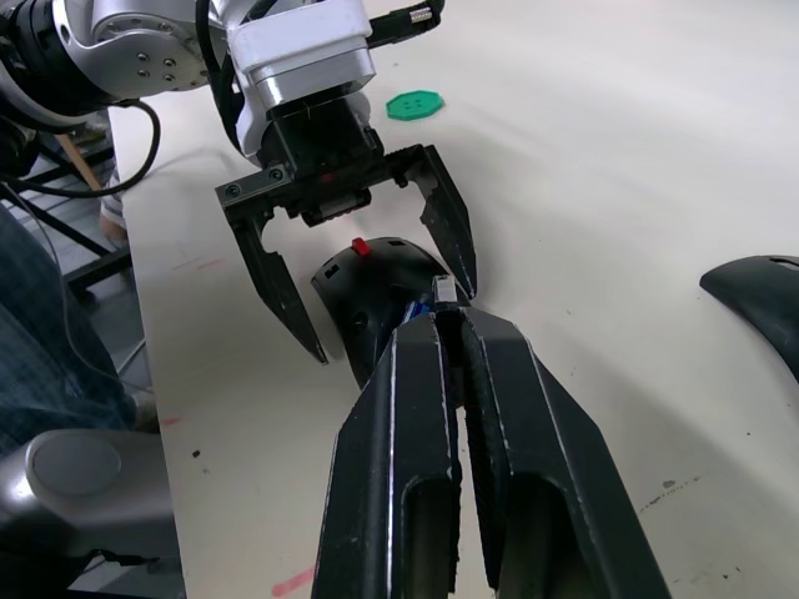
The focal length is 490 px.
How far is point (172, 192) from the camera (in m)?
0.38
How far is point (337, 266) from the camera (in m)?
0.24
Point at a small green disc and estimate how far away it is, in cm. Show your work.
Pixel: (415, 105)
Edges: (387, 110), (442, 100)
Size in pixels = √((442 − 387)² + (110 − 100)²) = 56 px
Actual size ≈ 4.5 cm
Depth = focal length × actual size ÷ size in pixels = 490 × 4.5 ÷ 56 = 39.4 cm
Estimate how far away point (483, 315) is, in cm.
9.0
